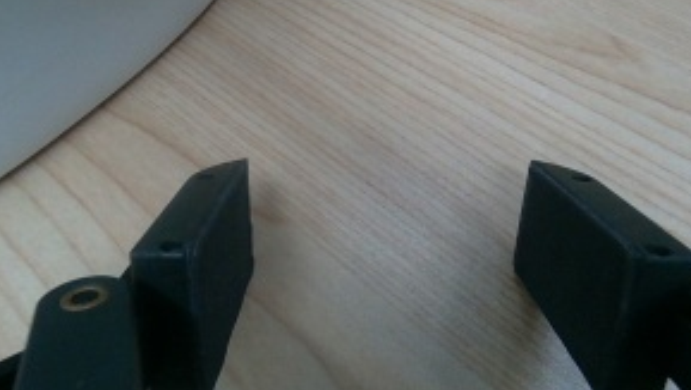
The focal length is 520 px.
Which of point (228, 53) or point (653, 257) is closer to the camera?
point (653, 257)

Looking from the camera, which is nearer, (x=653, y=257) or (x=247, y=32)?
(x=653, y=257)

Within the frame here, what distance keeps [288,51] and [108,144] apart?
0.168 feet

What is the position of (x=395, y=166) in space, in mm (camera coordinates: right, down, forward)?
(12, -7, 121)

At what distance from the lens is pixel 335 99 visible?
0.13 meters

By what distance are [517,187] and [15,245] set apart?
0.366 ft

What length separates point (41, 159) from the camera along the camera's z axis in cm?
12.2

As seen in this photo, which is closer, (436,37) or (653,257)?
(653,257)

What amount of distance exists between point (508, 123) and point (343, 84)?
0.04m

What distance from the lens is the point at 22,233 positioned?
0.369 ft

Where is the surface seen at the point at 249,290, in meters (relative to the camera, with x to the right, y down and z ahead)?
(-0.020, 0.020, 0.107)

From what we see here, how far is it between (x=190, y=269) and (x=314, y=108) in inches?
2.79

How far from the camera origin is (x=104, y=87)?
0.406ft

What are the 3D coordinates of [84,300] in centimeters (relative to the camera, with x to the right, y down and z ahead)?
(-3.3, 1.3, 6.6)

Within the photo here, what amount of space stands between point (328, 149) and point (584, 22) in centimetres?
8.1

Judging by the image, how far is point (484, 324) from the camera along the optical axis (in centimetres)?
10.4

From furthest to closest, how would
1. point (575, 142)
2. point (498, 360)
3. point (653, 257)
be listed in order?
point (575, 142) > point (498, 360) > point (653, 257)

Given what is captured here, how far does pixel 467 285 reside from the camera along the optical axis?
0.352 feet

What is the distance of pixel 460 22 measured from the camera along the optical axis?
14.2cm

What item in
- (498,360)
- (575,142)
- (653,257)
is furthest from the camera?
(575,142)

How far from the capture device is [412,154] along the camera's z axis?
0.12 metres

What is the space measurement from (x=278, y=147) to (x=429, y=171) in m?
0.04

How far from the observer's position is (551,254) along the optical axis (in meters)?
0.08
